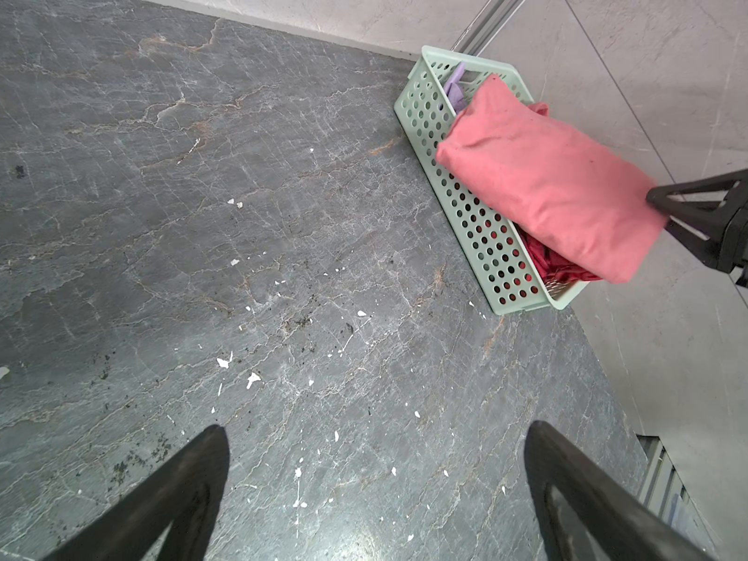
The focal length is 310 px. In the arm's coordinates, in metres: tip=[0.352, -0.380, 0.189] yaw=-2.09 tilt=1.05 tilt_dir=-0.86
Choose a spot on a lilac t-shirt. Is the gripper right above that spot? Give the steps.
Lilac t-shirt: pixel (455, 90)
Spot straight below the gripper: (254, 449)
Error right in the picture ≈ 0.170 m
Error up in the picture ≈ 0.386 m
Picture right, in the arm's axes = (cos(yaw), sin(yaw)) = (cos(-2.09), sin(-2.09)) = (-0.496, -0.868)
Picture up, in the arm's axes = (-sin(yaw), cos(yaw)) = (0.868, -0.496)
Move = error right × picture right + error up × picture up = 0.170 × (-0.496, -0.868) + 0.386 × (0.868, -0.496) = (0.251, -0.339) m
New position = tip + move = (0.352, -0.380) + (0.251, -0.339) = (0.603, -0.719) m
Length of the move = √(0.251² + (-0.339)²) = 0.422 m
Lined up (within 0.02 m)? 0.422 ≥ 0.02, so no
